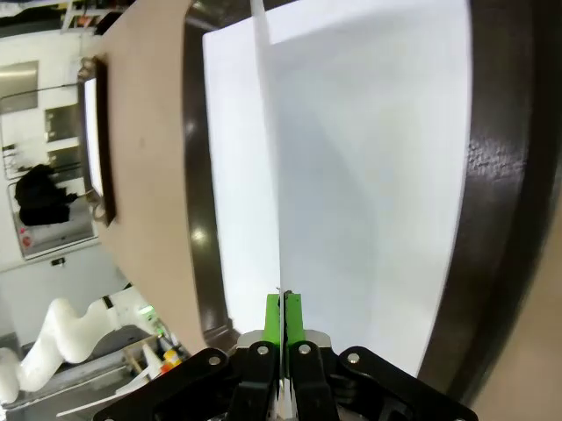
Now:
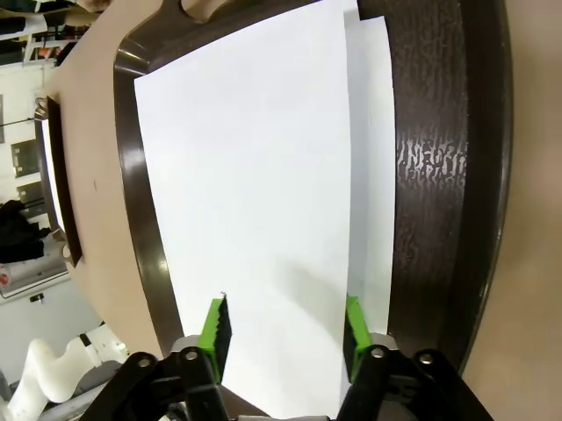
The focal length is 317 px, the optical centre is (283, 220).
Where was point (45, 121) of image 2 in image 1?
[90, 81]
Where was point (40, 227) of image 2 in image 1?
[67, 193]
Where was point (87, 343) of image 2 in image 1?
[109, 305]
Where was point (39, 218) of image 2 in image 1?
[67, 183]
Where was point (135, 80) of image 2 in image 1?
[205, 35]
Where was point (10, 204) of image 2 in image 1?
[39, 168]
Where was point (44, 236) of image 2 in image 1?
[71, 201]
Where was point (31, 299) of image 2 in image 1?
[52, 263]
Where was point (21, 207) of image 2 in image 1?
[50, 171]
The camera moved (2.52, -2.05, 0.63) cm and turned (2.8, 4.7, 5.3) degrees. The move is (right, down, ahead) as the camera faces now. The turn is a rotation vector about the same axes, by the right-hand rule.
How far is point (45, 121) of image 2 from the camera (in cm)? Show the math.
In image 1: (90, 81)
Lens distortion: too large to triangulate
Depth ≈ 62.2 cm
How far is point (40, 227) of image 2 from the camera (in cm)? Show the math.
In image 1: (67, 193)
Lens distortion: too large to triangulate
Depth ≈ 322.1 cm
